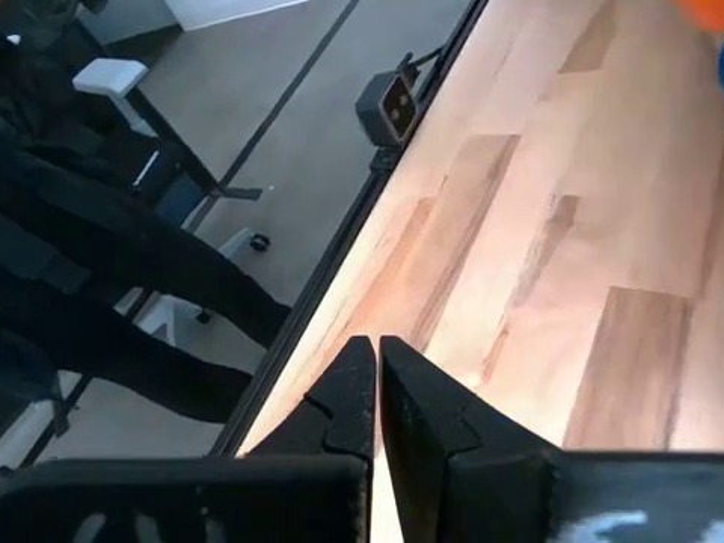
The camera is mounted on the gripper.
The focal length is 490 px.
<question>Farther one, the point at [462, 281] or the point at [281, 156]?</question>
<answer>the point at [281, 156]</answer>
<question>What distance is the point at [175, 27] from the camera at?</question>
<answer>3383 millimeters</answer>
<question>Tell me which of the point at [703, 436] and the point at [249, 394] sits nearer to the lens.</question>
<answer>the point at [703, 436]</answer>
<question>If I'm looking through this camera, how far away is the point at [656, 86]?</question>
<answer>356 millimeters</answer>
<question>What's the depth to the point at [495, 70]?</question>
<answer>442 millimeters</answer>
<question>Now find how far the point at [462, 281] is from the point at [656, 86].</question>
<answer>198 millimeters</answer>
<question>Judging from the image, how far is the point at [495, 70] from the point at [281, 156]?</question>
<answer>1704 millimeters</answer>
